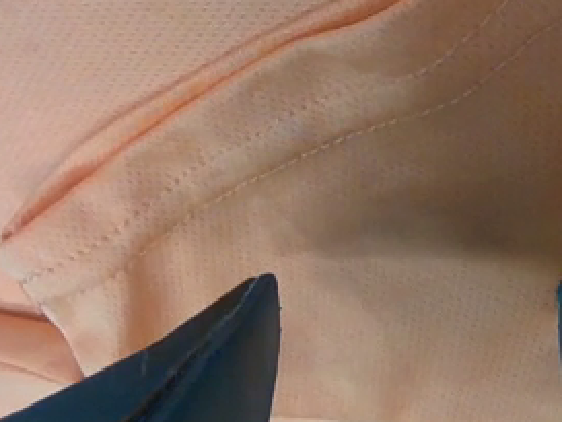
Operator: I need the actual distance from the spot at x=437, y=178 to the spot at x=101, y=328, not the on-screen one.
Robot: 9.9 centimeters.
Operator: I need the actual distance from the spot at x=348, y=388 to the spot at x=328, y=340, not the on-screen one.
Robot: 1.5 centimeters.
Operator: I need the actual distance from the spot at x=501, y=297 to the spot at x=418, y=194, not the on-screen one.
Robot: 2.8 centimeters.
